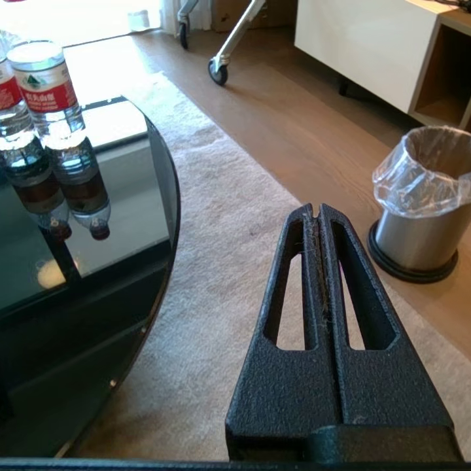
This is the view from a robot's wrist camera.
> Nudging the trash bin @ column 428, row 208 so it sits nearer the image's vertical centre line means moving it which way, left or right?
Left
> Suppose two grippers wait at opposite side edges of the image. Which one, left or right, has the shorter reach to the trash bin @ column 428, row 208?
Right
